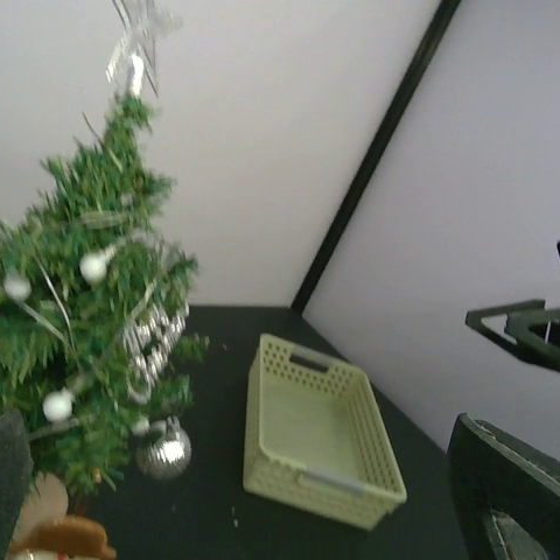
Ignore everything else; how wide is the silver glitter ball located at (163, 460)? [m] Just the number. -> 0.045
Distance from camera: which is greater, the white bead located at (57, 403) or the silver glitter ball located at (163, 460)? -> silver glitter ball
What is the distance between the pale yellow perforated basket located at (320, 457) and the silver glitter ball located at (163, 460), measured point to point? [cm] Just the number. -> 41.0
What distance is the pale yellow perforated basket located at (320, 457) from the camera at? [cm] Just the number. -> 71.7
